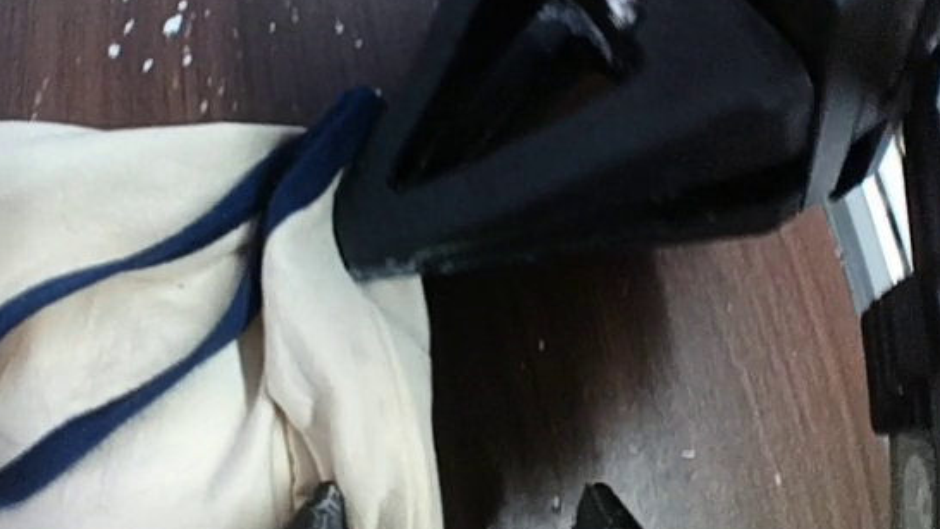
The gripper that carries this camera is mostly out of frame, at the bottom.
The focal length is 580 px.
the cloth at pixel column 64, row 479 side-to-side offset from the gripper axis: 6.9 cm left
